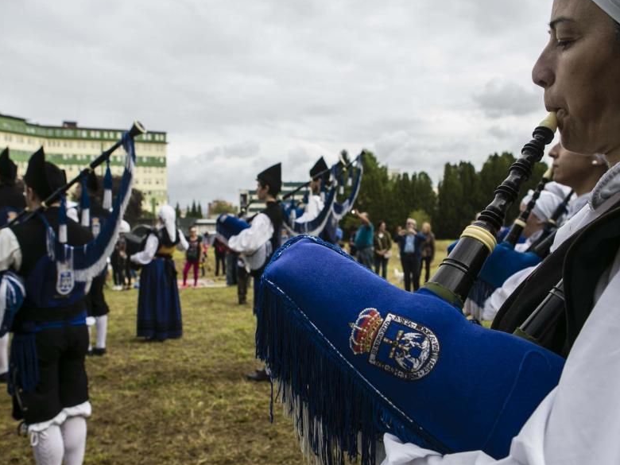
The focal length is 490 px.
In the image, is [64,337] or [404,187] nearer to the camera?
[64,337]

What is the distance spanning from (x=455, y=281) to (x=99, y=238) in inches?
139

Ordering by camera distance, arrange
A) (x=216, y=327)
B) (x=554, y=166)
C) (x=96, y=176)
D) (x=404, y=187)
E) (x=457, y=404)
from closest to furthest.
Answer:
(x=457, y=404) < (x=554, y=166) < (x=96, y=176) < (x=216, y=327) < (x=404, y=187)

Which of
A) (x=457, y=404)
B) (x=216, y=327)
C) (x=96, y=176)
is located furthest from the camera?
(x=216, y=327)

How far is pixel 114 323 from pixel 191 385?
4.86 m

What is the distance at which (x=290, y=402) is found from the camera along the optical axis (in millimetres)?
1185

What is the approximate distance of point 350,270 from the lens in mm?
1005

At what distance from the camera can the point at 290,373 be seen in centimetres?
114

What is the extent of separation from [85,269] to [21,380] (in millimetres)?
853

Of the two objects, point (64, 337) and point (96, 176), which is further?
point (96, 176)

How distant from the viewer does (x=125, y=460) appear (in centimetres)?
420

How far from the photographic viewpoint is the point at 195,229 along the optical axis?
58.0ft

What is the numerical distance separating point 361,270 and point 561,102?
0.53m

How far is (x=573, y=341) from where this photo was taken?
0.86 m

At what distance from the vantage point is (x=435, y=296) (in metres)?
0.97

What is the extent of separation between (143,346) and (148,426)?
3385mm

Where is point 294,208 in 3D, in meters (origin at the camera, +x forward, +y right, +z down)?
(8.38, -0.27, -0.41)

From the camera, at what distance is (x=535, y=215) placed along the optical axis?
187 inches

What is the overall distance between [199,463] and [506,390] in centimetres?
394

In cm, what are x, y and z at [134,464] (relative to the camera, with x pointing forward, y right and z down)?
(412, -149, 197)

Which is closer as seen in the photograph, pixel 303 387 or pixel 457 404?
pixel 457 404

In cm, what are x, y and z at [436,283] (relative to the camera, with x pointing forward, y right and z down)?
(102, 27, 11)

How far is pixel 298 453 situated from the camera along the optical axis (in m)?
4.32
